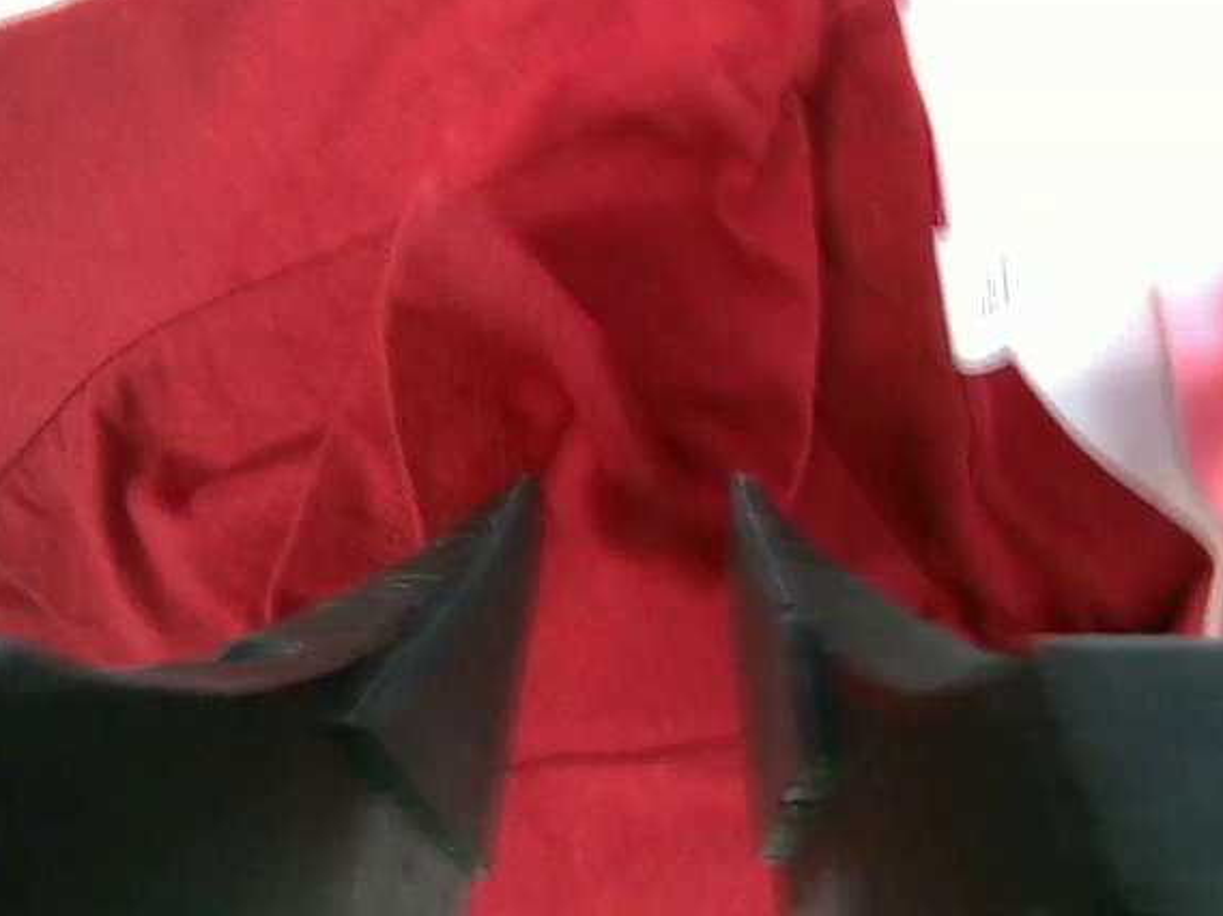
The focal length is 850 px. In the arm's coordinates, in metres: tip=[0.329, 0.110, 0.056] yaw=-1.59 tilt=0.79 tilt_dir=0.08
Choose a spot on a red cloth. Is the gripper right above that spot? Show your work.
Red cloth: pixel (411, 196)
Going straight down, the gripper lands at: (653, 465)
Offset right in the image ≈ -0.054 m
Offset up in the image ≈ 0.058 m
Image right, in the arm's axes = (cos(yaw), sin(yaw)) = (cos(-1.59), sin(-1.59)) = (-0.019, -1.000)
Image up, in the arm's axes = (-sin(yaw), cos(yaw)) = (1.000, -0.019)
Move = offset right × image right + offset up × image up = -0.054 × (-0.019, -1.000) + 0.058 × (1.000, -0.019) = (0.059, 0.053) m
Target = tip + move = (0.329, 0.110) + (0.059, 0.053) = (0.388, 0.163) m
Distance to move = √(0.059² + 0.053²) = 0.079 m
Lined up (within 0.02 m)? 0.079 ≥ 0.02, so no
